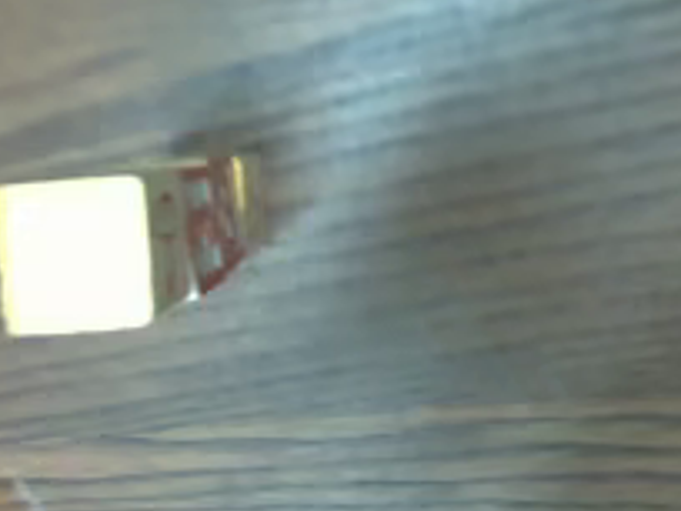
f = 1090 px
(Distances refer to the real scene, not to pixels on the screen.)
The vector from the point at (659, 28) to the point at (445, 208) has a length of 3 in.
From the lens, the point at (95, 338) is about 14 in away.
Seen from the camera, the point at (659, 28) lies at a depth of 12 in.
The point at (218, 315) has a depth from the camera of 13 in.
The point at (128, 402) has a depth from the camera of 14 in.
